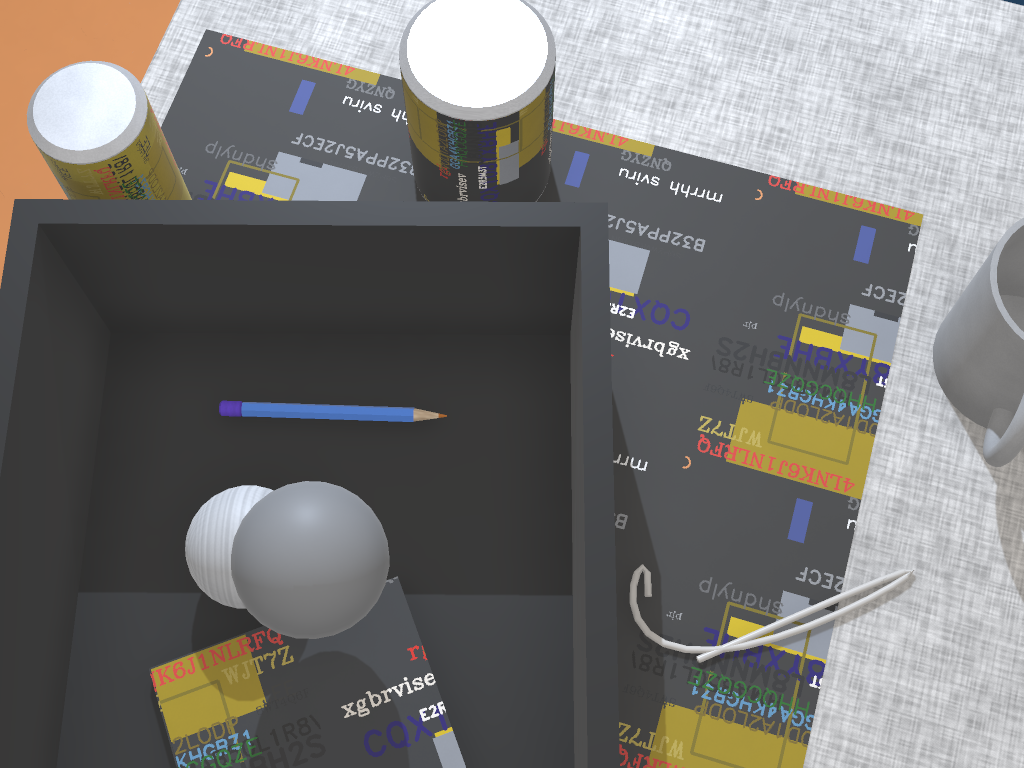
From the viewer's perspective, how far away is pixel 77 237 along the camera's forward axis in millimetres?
615

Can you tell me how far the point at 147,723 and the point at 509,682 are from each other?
16.8 cm

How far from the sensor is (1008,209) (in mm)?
742

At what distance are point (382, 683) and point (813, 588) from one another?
210 mm

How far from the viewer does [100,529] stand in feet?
2.208

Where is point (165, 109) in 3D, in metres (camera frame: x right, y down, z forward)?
(-0.191, -0.152, 0.765)

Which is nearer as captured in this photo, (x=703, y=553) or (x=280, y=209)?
(x=280, y=209)

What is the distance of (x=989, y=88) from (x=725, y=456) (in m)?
0.268

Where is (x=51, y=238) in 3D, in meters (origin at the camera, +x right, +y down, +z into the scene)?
(-0.205, -0.065, 0.616)

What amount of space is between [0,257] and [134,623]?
3.045ft

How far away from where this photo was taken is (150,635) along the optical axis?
0.654 m

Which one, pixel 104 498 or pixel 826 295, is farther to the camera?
pixel 826 295

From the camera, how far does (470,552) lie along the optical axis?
66.9cm

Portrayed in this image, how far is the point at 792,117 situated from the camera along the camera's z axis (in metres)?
0.763

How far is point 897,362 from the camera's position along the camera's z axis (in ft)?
2.326

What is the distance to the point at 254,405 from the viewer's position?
2.261ft

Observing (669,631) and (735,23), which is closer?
(669,631)
